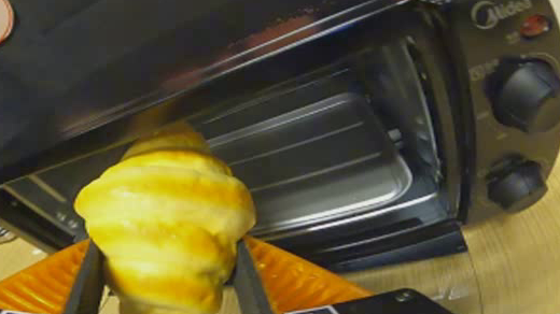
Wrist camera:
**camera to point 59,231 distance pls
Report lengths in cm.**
Around 23.6 cm

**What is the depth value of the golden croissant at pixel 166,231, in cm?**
Around 12.1 cm

